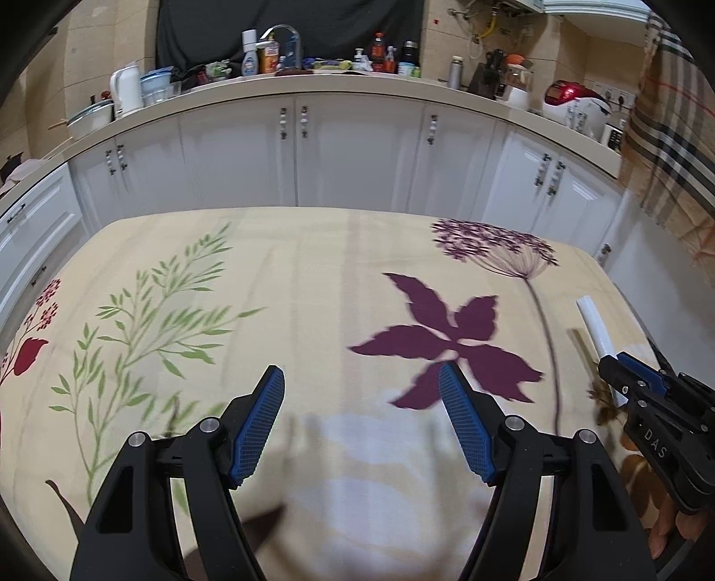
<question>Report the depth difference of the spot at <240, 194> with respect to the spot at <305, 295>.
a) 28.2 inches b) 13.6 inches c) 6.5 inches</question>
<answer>a</answer>
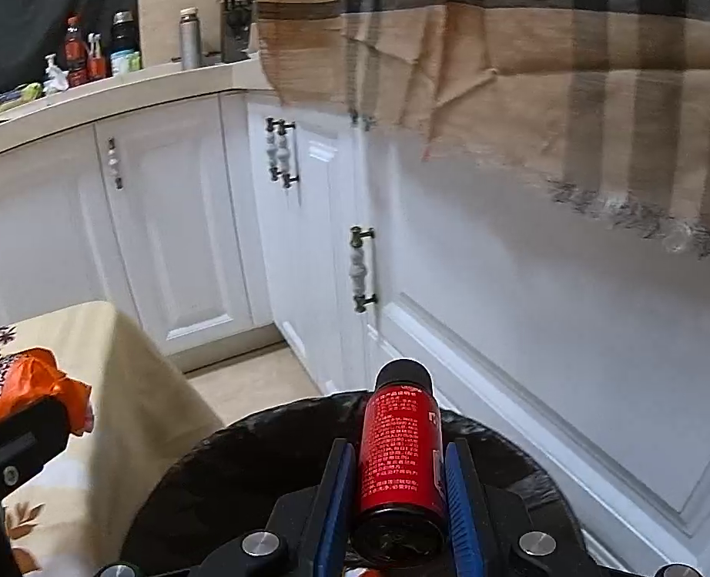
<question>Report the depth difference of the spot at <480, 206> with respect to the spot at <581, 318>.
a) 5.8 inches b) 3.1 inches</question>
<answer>b</answer>
